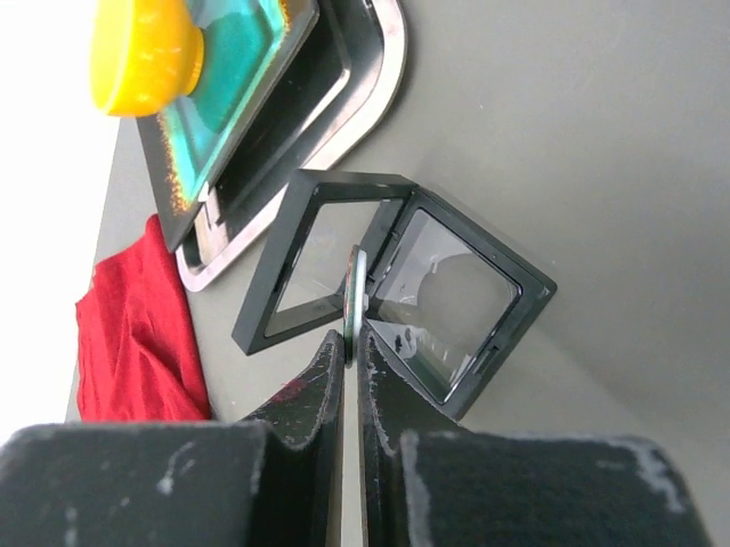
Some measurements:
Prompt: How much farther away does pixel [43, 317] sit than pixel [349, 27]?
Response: Approximately 41.1 cm.

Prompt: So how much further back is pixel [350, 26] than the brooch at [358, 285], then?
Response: Approximately 8.9 cm.

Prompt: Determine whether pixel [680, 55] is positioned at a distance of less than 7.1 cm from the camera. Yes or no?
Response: No.

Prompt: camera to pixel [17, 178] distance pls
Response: Approximately 52.7 cm.

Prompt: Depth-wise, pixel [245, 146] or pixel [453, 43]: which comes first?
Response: Pixel [453, 43].

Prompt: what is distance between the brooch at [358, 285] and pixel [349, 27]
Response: Approximately 15.9 cm.

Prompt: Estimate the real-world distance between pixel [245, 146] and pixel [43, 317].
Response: Approximately 53.2 cm.

